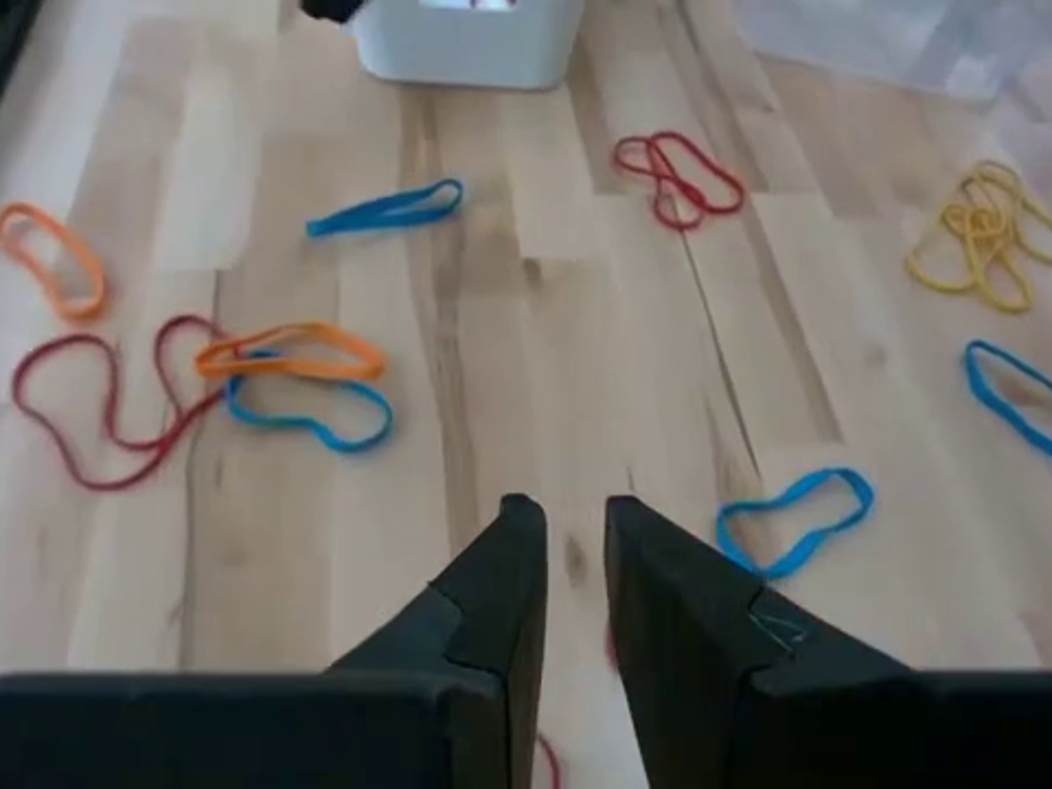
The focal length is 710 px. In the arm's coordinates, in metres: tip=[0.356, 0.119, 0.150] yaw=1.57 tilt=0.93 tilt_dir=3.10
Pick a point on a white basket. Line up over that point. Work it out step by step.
White basket: pixel (441, 42)
Where the gripper would land: (524, 712)
Gap right in the picture: about -0.044 m
Gap up in the picture: about 0.337 m
Picture right, in the arm's axes = (cos(yaw), sin(yaw)) = (cos(1.57), sin(1.57)) = (0.001, 1.000)
Picture up, in the arm's axes = (-sin(yaw), cos(yaw)) = (-1.000, 0.001)
Move = gap right * picture right + gap up * picture up = -0.044 * (0.001, 1.000) + 0.337 * (-1.000, 0.001) = (-0.337, -0.044) m
New position = tip + move = (0.356, 0.119) + (-0.337, -0.044) = (0.019, 0.075) m
Length of the move = sqrt((-0.337)^2 + (-0.044)^2) = 0.340 m
Already lined up (within 0.02 m)? 0.340 >= 0.02, so no
